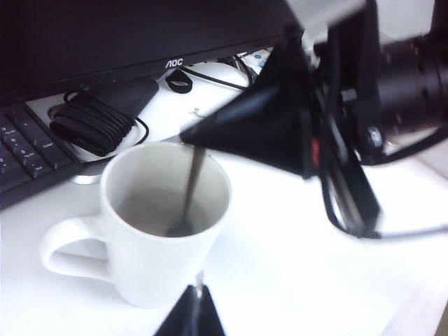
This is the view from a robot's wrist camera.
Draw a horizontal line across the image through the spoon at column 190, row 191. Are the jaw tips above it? no
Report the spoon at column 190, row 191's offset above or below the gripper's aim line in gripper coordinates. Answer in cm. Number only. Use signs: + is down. 5.3
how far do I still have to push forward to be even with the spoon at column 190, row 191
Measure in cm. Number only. 13.8
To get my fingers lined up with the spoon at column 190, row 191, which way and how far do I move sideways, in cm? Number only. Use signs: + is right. -2.2
